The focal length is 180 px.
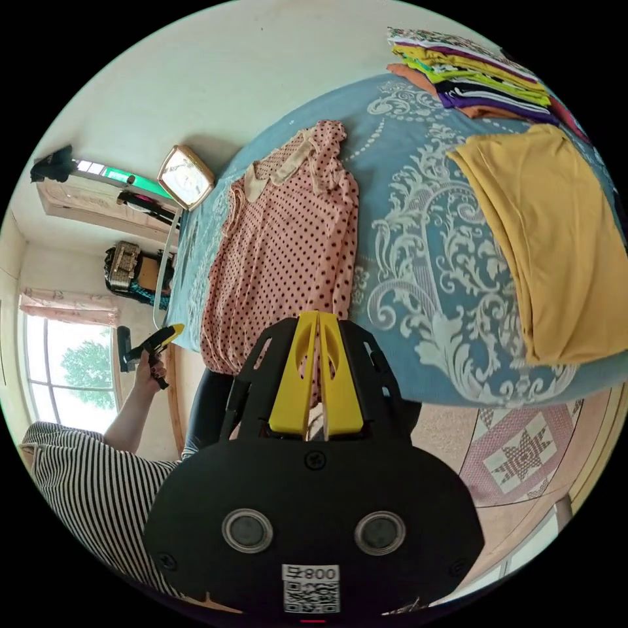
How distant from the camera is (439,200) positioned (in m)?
0.223

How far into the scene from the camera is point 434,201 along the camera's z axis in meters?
0.228

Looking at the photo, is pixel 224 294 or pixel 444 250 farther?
pixel 224 294

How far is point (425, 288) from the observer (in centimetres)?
23.0

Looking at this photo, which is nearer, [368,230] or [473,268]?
[473,268]

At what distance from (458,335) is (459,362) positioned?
34 mm

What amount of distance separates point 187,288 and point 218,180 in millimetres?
670

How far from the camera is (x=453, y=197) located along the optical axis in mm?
209

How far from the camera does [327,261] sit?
0.971ft

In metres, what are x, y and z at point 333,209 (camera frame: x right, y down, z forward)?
(0.033, -0.214, 0.316)

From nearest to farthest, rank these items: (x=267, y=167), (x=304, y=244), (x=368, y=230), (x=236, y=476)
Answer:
(x=236, y=476) → (x=368, y=230) → (x=304, y=244) → (x=267, y=167)

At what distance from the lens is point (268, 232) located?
44.3 cm

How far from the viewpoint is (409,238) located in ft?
0.824

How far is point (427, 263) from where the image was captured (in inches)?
9.14

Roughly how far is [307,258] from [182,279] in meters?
0.969

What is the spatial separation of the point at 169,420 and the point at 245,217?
166.09 inches

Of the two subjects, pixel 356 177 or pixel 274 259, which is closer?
pixel 356 177

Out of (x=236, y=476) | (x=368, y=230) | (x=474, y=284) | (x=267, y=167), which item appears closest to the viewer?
(x=236, y=476)

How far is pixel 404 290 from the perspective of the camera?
0.249m

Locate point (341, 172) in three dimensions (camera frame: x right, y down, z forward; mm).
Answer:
(50, -300, 301)

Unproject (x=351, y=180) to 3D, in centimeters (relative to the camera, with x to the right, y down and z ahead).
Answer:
(6.9, -27.8, 30.1)

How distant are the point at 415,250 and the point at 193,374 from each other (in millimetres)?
3101

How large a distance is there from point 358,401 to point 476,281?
0.814ft
